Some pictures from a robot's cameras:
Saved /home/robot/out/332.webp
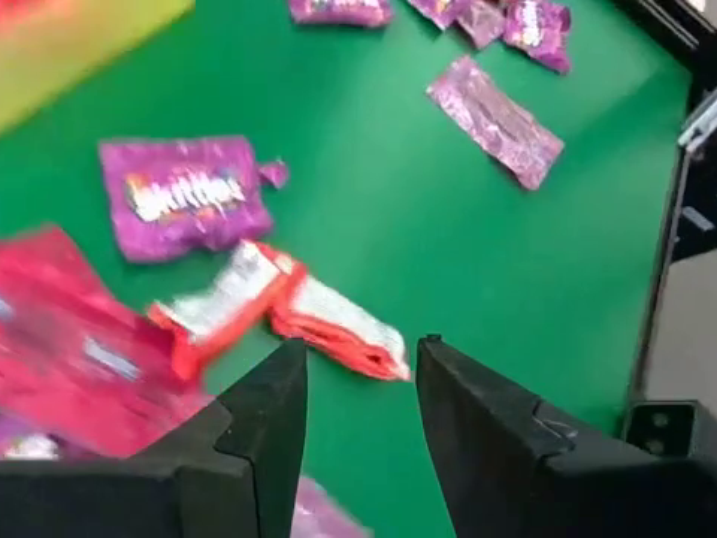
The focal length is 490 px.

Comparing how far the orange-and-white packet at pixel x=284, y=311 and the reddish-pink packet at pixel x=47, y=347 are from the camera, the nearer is the reddish-pink packet.
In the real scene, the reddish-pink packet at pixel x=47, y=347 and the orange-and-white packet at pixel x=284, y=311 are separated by 0.109 m, point to point.
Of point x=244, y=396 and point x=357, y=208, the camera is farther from point x=357, y=208.
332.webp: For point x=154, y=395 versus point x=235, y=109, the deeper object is point x=235, y=109.
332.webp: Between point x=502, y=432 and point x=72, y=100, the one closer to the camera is point x=502, y=432.
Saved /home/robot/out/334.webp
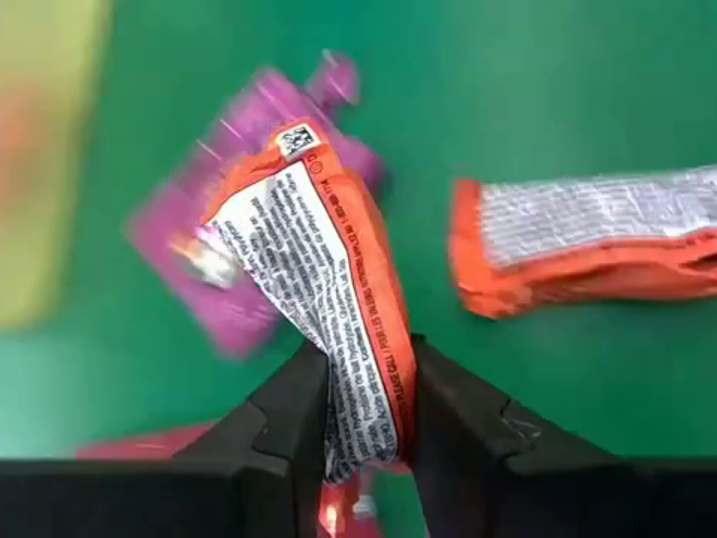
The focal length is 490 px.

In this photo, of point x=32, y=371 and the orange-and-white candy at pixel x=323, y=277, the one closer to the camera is the orange-and-white candy at pixel x=323, y=277.
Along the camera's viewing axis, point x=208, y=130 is 0.177 m out.
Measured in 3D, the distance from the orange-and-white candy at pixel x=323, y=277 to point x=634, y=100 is 0.113 m.
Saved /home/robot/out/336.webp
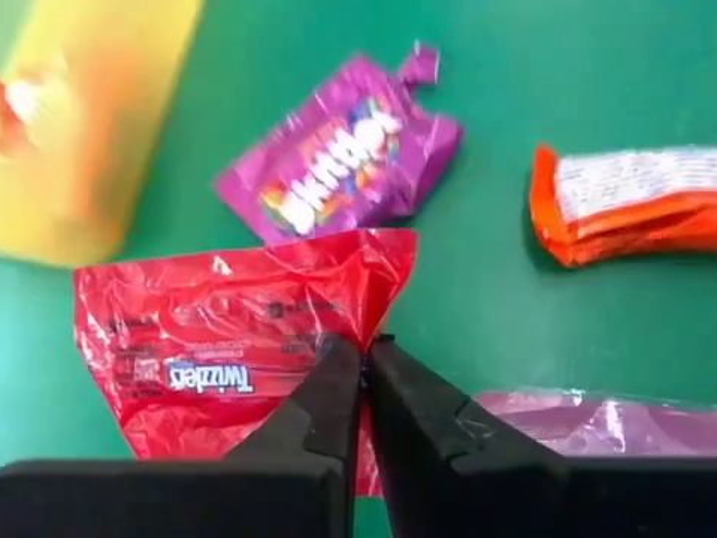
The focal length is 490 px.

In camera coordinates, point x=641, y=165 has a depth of 0.159 m.
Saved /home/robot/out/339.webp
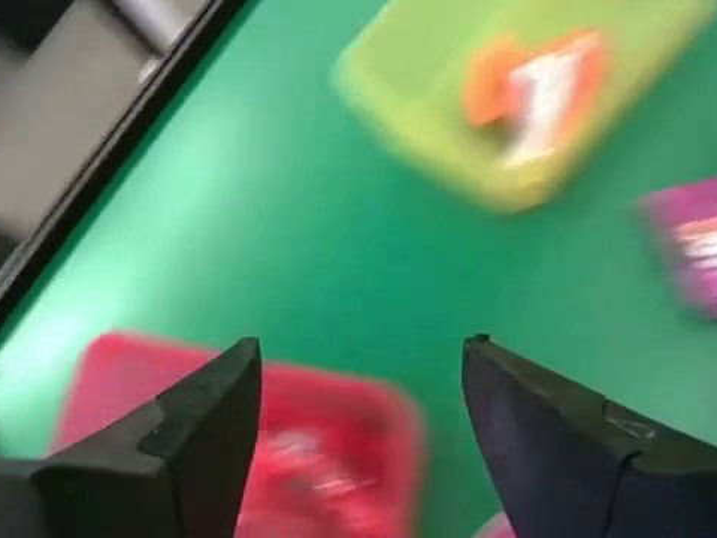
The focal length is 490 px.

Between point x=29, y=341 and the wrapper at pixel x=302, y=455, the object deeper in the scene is point x=29, y=341.
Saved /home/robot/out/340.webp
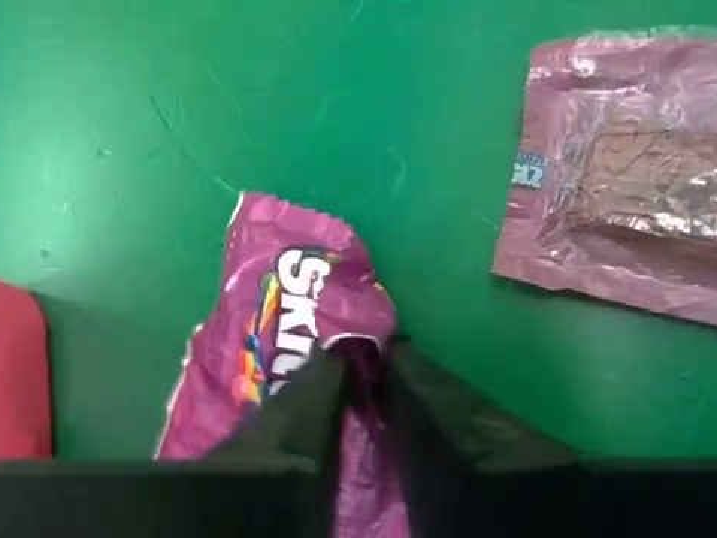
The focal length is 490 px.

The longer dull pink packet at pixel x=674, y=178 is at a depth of 0.105 m.
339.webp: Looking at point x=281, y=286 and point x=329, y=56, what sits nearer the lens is point x=281, y=286.
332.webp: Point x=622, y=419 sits 0.340 m from the camera.
